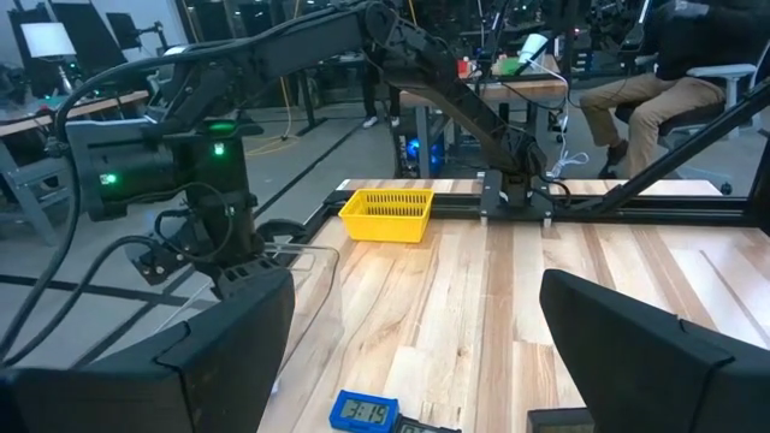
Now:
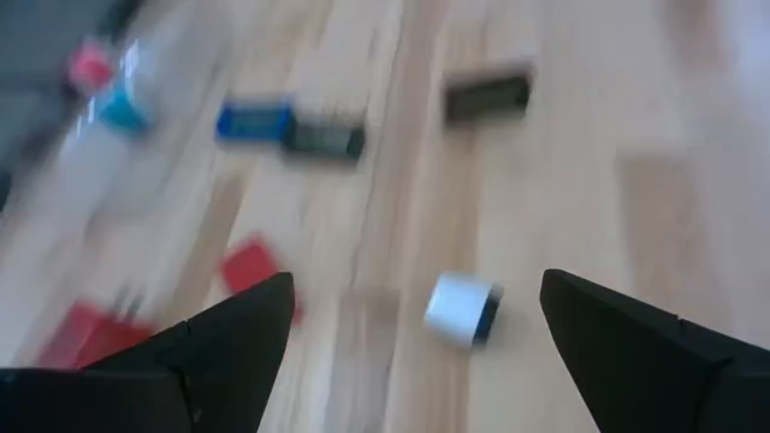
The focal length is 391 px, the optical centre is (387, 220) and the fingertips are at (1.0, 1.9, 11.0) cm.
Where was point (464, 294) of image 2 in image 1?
out of view
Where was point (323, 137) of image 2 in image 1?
[424, 431]
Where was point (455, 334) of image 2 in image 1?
out of view
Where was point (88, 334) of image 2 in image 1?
out of view
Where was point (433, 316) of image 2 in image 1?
out of view
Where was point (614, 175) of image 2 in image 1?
out of view
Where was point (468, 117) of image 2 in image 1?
out of view
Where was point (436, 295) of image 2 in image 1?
out of view
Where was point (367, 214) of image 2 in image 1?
out of view
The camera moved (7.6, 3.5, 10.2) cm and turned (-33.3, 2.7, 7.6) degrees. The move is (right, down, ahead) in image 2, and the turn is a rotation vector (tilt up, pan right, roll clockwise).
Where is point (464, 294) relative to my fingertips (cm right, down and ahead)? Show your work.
Match in image 1: out of view, so can't triangulate
Depth by eye ≈ 20.7 cm
Right of the camera = (x - centre x) · depth / focal length = (464 - 387) · 20.7 / 391 = 4.1 cm
Down from the camera = (y - centre y) · depth / focal length = (294 - 220) · 20.7 / 391 = 3.9 cm
From the fingertips = (right, down, depth) - fingertips = (4.1, 3.9, 20.7) - (1.0, 1.9, 11.0) = (3.1, 2.0, 9.7) cm
Between the fingers? no
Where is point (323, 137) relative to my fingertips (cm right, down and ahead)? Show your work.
Match in image 1: (424, 431)
Lens distortion: small
Without the rotation = (424, 431) rotated by (33.3, -2.7, -7.6) degrees = (412, 182)
Shift in x = 412 - 323 = 89 px
Pixels from centre = 412 - 387 = 25 px
Depth = (focal length · move right - pixels from centre · move ahead) / shift = (391 · 7.6 - 25 · 10.2) / 89 = (2971.6 - 255) / 89 = 2716.6 / 89 = 30.5 cm
Right of the camera = (x - centre x) · depth / focal length = (323 - 387) · 30.5 / 391 = -5.0 cm
Down from the camera = (y - centre y) · depth / focal length = (137 - 220) · 30.5 / 391 = -6.5 cm
From the fingertips = (right, down, depth) - fingertips = (-5.0, -6.5, 30.5) - (1.0, 1.9, 11.0) = (-6.0, -8.4, 19.5) cm
Between the fingers? no
